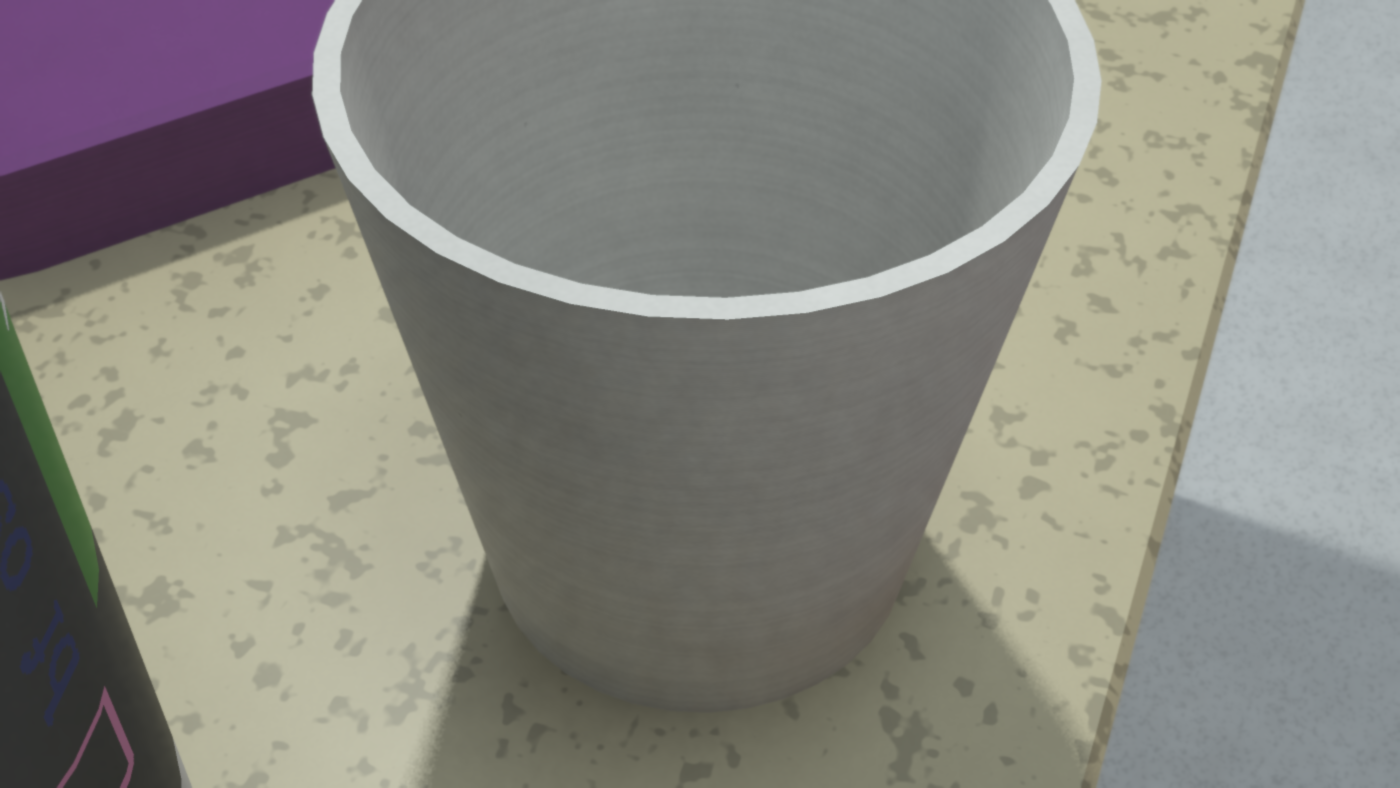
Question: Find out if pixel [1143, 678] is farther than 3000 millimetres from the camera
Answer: no

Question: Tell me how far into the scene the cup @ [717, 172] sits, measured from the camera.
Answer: 257 millimetres

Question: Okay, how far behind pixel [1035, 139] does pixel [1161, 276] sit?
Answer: 97 millimetres

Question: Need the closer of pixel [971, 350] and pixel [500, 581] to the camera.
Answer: pixel [971, 350]

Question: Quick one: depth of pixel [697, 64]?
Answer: 246 millimetres

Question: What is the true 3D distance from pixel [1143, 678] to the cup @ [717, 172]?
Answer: 1041 millimetres

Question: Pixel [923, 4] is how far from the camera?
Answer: 228 millimetres

